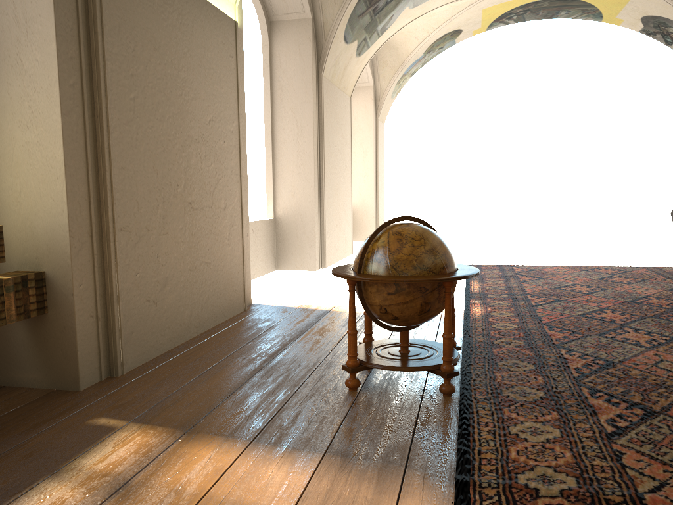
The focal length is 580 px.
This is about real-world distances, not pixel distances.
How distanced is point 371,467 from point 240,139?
5.66 meters

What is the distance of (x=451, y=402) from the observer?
459cm

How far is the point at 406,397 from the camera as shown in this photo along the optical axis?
470 cm

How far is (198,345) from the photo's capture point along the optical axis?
643 cm

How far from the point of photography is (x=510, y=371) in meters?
5.26

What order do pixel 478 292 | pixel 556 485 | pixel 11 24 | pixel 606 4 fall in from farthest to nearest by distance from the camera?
1. pixel 606 4
2. pixel 478 292
3. pixel 11 24
4. pixel 556 485

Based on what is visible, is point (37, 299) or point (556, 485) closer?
point (556, 485)

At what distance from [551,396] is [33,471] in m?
3.70

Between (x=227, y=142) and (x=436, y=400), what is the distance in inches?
182

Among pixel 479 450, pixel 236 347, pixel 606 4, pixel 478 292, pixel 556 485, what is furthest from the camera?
pixel 606 4

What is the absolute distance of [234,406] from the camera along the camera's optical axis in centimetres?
457

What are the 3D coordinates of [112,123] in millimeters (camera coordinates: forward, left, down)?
(5219, 2004, -1255)

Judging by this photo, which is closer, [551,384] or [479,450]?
[479,450]

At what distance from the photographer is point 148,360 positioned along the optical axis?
5.86 meters

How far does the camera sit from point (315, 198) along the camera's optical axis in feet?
40.9

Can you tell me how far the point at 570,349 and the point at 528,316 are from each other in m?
1.63

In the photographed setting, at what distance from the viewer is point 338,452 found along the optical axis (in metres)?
3.73

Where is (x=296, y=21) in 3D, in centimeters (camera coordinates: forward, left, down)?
(1204, 82, -501)

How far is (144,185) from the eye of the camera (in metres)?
5.75

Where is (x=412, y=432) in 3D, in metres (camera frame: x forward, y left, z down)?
(4.02, -0.52, 1.16)

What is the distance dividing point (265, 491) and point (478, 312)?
5.20 meters

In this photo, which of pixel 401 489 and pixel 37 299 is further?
pixel 37 299

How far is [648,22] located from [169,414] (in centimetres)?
1982
